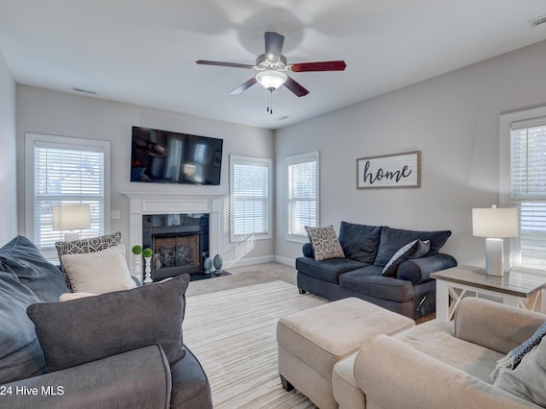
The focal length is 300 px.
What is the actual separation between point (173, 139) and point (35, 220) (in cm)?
220

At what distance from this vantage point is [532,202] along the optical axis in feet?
9.23

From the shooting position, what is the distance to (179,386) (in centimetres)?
117

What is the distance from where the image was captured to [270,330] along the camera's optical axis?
303cm

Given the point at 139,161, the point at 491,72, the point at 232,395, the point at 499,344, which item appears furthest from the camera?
the point at 139,161

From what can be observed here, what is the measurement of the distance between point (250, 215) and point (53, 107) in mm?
3512

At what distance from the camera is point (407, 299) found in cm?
291

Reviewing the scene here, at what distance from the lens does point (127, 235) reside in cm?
476

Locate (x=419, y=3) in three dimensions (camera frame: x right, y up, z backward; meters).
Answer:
(1.13, 1.54, -2.25)

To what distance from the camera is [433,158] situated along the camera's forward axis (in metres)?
3.63

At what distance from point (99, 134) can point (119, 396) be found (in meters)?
4.46

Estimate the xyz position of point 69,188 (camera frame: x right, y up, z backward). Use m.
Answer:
(-2.88, 0.23, -4.38)

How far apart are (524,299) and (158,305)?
264 cm

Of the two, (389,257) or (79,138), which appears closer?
(389,257)

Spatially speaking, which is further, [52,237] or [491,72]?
[52,237]

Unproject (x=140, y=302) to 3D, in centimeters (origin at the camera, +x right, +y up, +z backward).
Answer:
(-51, -38, -118)

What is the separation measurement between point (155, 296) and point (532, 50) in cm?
381

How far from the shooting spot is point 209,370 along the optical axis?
2.37 m

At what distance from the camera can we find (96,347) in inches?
42.4

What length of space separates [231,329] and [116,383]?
86.6 inches

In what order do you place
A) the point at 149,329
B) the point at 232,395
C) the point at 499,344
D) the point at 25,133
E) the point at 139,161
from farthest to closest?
the point at 139,161 > the point at 25,133 > the point at 232,395 > the point at 499,344 > the point at 149,329

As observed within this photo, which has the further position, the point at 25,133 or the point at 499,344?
the point at 25,133

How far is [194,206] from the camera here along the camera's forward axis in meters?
5.42
